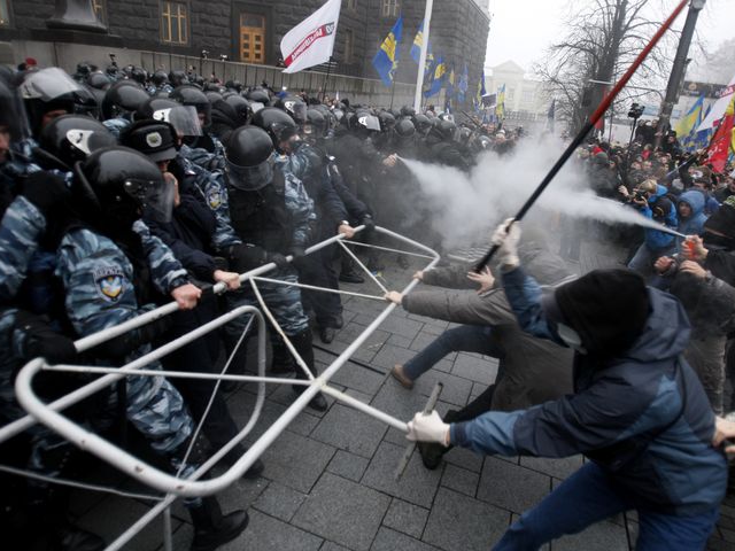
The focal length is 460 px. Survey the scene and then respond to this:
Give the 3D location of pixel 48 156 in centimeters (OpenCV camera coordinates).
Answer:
(-168, -63, 248)

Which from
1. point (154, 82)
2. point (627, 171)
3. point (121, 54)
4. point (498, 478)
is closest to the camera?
point (498, 478)

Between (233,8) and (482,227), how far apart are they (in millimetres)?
23361

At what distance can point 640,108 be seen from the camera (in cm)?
1318

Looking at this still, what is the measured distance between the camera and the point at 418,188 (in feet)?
23.8

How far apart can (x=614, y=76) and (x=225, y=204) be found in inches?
963

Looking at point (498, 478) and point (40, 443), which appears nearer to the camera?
point (40, 443)

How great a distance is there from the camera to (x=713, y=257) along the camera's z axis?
365 cm

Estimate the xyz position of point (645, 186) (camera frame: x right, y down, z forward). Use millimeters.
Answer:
(4021, -1284, 6418)

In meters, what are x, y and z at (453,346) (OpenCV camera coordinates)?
(0.69, 0.57, 3.62)

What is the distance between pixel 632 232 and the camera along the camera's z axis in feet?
27.1

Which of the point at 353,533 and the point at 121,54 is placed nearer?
the point at 353,533

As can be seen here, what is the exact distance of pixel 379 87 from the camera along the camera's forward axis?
27586 millimetres

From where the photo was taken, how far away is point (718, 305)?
10.8 ft

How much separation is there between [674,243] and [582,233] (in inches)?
125

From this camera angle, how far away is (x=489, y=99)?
22131mm

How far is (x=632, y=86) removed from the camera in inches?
877

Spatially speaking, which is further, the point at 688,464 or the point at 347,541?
the point at 347,541

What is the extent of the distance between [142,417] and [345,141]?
4.93m

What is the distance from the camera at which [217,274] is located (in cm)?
276

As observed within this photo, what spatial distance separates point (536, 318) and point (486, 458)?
162cm

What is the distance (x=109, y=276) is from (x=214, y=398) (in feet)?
3.43

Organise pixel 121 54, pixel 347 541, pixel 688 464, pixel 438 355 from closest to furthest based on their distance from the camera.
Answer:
pixel 688 464
pixel 347 541
pixel 438 355
pixel 121 54
